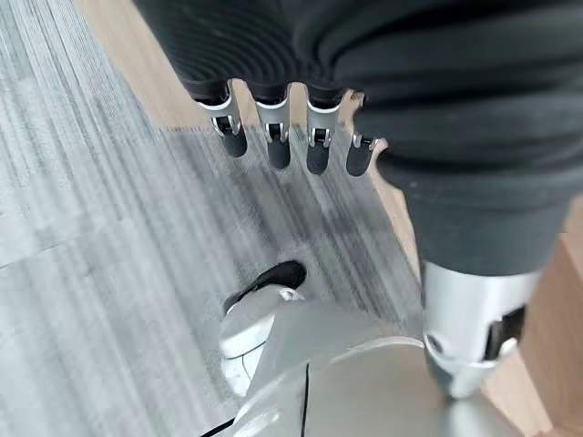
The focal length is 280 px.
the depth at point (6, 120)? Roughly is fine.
Roughly 58 cm
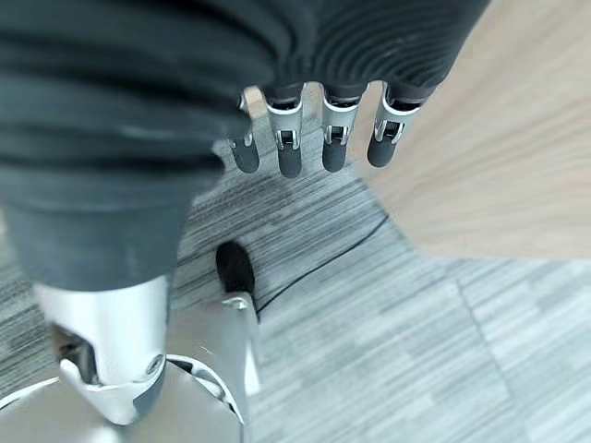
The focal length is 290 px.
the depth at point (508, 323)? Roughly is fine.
Roughly 67 cm
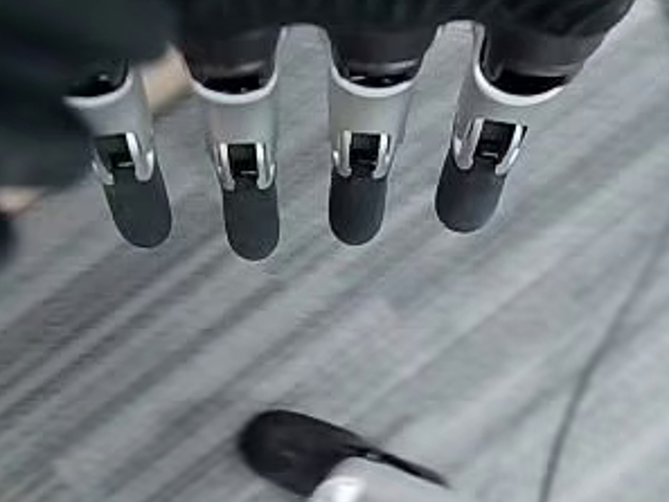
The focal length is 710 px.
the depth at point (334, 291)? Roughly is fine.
Roughly 65 cm
